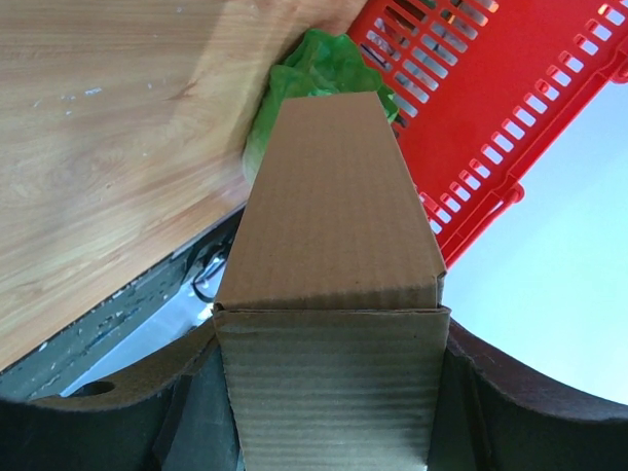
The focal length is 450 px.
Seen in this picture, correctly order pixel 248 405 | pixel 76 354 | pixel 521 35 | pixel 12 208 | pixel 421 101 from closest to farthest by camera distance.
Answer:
1. pixel 248 405
2. pixel 12 208
3. pixel 76 354
4. pixel 521 35
5. pixel 421 101

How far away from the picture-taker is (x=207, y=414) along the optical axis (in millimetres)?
73

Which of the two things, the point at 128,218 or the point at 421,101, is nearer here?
the point at 128,218

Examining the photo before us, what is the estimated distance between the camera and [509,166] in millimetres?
442

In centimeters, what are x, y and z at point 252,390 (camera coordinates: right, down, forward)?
(-1.4, 3.6, 10.2)

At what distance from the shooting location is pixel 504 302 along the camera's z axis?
841 millimetres

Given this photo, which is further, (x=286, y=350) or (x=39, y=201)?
(x=39, y=201)

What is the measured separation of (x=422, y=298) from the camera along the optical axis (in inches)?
3.69

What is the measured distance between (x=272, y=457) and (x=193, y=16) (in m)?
0.198

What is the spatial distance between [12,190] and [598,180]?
795 millimetres

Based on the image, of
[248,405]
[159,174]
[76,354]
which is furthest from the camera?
[76,354]

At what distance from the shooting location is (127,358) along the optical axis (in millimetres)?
541

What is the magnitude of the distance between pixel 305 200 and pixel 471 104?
0.375 metres

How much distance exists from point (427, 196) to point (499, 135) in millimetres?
96

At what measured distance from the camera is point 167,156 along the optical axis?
11.70 inches

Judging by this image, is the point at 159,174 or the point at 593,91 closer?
the point at 159,174

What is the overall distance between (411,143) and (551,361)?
631 millimetres

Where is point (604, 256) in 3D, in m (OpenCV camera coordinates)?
(0.510, 0.037, 0.746)

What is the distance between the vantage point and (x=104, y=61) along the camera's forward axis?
0.185m

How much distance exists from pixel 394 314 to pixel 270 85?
0.991ft

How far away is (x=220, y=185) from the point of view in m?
0.451

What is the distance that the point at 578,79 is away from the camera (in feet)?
1.335

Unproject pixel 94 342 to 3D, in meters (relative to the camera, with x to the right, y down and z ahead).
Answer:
(-0.200, 0.098, 0.412)
